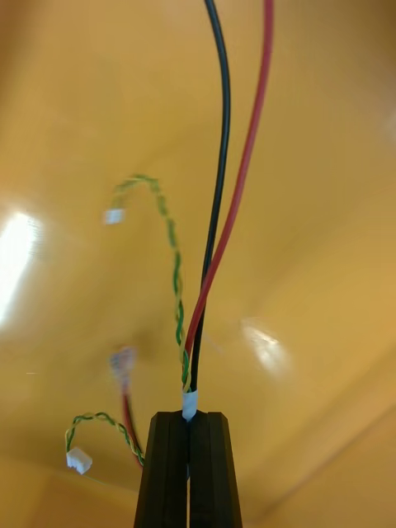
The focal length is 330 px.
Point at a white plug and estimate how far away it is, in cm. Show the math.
Position in the image: (76, 457)
Edges: (73, 467), (84, 453)
Size in pixels = √((84 - 73)² + (467 - 453)²) = 18 px
True size ≈ 1.0 cm
Depth = focal length × true size / size in pixels = 330 × 1.0 / 18 = 18.3 cm
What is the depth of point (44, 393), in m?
0.174
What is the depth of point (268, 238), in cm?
14.4
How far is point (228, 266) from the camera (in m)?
0.149
